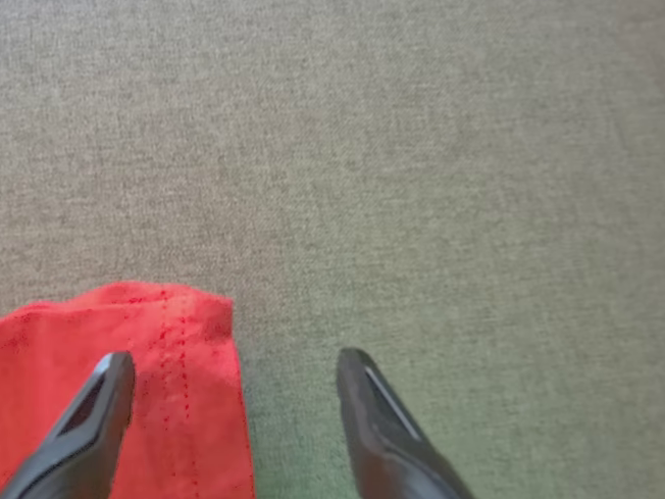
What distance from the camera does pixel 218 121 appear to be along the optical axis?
0.155 m

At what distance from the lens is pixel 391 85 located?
164 mm

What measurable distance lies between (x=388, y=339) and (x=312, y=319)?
0.021m

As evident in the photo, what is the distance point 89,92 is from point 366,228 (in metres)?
0.095

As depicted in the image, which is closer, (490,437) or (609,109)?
(490,437)

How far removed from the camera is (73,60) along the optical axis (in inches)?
6.15

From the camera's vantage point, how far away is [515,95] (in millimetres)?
168

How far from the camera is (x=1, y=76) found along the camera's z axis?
0.500ft

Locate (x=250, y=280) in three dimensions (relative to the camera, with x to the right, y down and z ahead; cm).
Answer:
(-2.3, 0.8, 14.1)

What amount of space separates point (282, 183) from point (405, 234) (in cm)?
3.8

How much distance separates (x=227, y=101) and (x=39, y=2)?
2.96 inches

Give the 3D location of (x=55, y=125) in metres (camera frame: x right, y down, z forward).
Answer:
(-0.085, -0.040, 0.149)

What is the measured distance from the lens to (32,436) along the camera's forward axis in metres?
0.111

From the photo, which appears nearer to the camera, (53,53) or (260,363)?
(260,363)

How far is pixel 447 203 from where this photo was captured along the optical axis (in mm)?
155

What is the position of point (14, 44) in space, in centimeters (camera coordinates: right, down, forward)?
(-10.3, -6.8, 15.6)

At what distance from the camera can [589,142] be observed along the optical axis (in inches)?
6.54

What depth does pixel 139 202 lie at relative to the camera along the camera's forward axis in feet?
0.473

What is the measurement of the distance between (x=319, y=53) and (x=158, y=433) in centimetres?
12.1

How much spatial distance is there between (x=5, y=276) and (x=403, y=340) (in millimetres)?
116

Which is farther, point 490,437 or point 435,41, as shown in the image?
point 435,41
